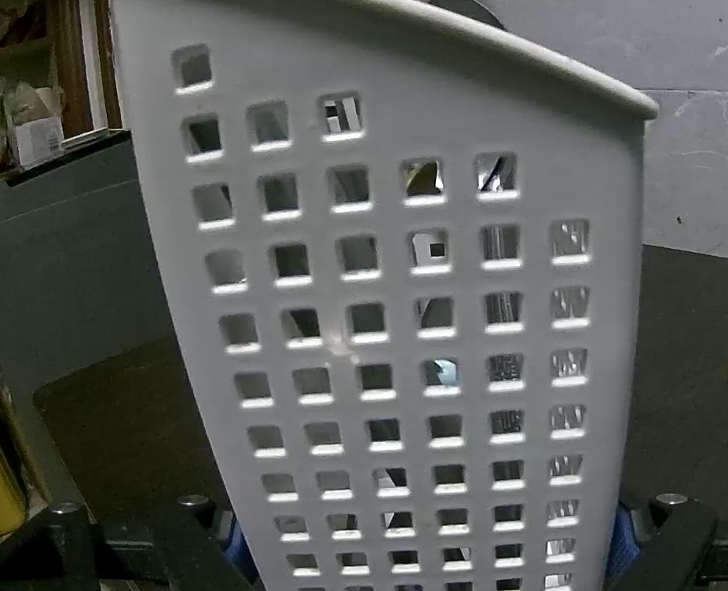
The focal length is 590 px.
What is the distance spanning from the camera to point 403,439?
3.54 inches

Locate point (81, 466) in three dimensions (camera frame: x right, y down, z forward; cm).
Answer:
(-14.3, 8.2, 26.2)

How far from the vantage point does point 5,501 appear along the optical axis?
48.94 inches

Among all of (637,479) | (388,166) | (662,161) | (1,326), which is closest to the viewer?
(388,166)

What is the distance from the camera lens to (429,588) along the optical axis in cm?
10.2

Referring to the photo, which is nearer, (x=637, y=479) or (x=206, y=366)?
(x=206, y=366)

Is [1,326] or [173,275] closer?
[173,275]

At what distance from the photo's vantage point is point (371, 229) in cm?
7.8

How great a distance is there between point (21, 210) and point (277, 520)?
3.068 ft

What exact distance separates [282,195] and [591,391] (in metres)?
0.05

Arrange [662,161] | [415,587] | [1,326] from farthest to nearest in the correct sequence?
[1,326], [662,161], [415,587]

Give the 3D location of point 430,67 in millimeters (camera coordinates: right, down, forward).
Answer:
(8, -28, 68)

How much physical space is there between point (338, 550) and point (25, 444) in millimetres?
1097

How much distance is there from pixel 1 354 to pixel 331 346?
0.99 metres

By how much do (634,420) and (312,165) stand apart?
217mm

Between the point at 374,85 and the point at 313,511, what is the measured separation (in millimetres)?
69

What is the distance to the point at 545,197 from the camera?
74 millimetres

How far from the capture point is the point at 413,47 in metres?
0.07

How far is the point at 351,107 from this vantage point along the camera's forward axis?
7.4 cm

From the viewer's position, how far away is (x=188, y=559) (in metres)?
0.08

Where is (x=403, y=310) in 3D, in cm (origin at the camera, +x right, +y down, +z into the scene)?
(0.5, 0.2, 8.2)

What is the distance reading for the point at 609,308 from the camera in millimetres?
79

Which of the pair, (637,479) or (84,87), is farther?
(84,87)
